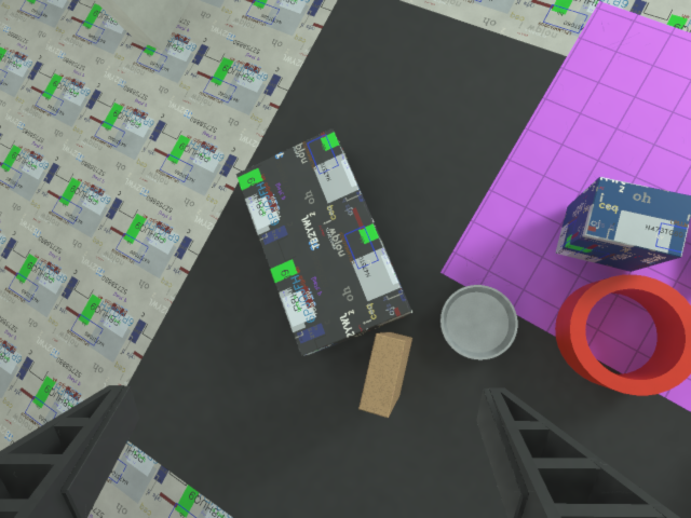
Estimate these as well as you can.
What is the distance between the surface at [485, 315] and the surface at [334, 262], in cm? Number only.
16.0
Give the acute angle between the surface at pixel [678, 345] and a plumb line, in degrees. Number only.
0
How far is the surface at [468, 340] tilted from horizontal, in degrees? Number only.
0
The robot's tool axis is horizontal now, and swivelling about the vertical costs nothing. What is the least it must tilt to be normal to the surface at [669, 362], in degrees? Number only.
1
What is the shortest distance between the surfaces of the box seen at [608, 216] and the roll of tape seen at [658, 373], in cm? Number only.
1.1
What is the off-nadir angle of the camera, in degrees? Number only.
14
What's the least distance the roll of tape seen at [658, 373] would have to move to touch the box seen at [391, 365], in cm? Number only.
13.7
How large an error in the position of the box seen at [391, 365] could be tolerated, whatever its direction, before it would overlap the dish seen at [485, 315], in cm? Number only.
3.1
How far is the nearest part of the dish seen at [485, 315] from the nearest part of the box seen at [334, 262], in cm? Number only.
2.8
